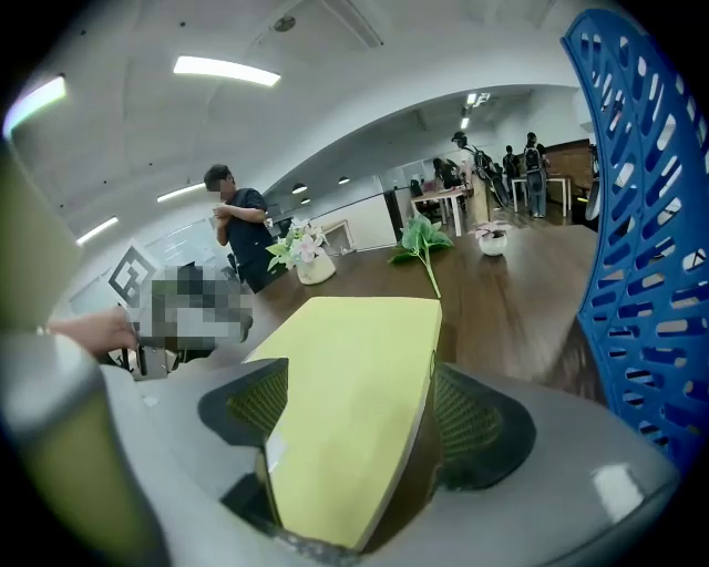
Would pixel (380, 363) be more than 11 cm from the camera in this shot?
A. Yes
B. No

A

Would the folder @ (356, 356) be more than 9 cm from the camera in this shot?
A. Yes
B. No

A

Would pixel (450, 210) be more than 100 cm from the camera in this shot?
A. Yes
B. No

A

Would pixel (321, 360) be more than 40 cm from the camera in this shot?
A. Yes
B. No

B

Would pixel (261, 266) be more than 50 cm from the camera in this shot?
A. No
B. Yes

B

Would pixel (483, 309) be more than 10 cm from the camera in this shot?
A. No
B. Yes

B

